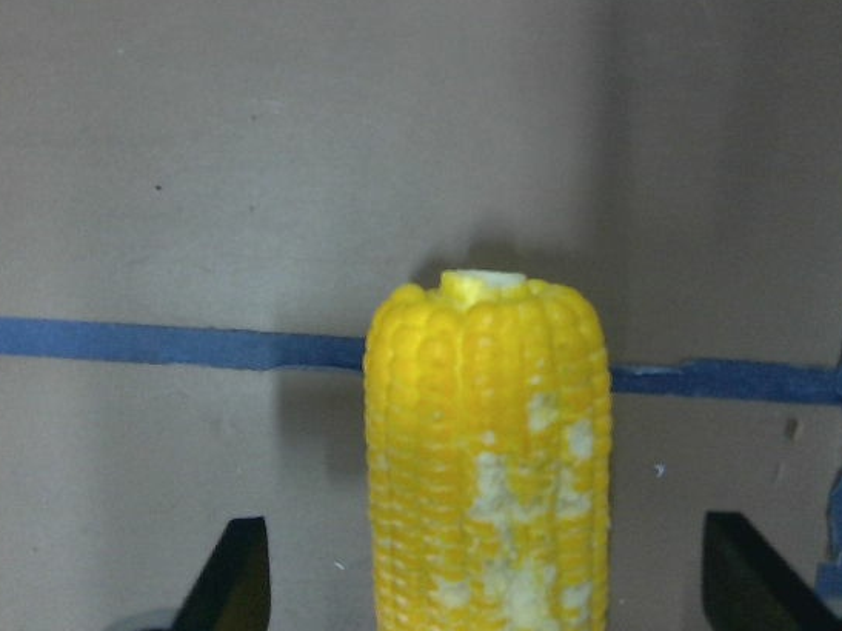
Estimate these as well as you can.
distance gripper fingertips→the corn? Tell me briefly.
Looks like 4.0 centimetres.
